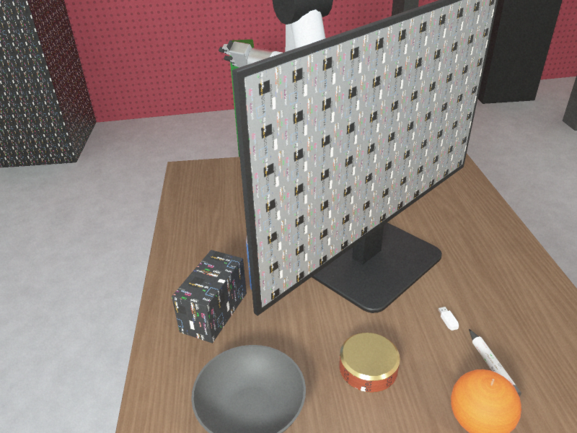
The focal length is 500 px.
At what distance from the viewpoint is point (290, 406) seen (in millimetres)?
676

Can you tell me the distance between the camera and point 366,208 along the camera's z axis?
2.687ft

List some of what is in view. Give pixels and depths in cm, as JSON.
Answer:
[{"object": "plug", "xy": [448, 318], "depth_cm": 80.2}, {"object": "box", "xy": [210, 296], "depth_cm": 75.5}, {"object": "bowl", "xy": [249, 391], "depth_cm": 70.9}, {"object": "monitor", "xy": [355, 149], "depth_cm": 72.6}]

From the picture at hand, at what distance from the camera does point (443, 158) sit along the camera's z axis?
3.124ft

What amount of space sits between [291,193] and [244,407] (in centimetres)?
30.0

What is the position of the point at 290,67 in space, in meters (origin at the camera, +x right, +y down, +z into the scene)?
(0.002, -0.166, 0.563)

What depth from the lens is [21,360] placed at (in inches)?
64.04

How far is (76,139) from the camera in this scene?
270.0cm

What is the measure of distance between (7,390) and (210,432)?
1221mm

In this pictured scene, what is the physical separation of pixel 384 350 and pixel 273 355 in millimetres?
160

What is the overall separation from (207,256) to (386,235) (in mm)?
360

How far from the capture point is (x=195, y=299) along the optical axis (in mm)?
749

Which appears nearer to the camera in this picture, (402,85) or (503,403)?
(503,403)

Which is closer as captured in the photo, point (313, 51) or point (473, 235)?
point (313, 51)

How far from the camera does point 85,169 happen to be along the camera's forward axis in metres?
2.622

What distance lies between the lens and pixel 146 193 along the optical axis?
2422 mm

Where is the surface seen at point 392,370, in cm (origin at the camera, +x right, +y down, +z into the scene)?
(14.4, 21.3, 69.7)

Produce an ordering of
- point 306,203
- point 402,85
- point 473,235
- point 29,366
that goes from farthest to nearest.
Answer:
1. point 29,366
2. point 473,235
3. point 402,85
4. point 306,203
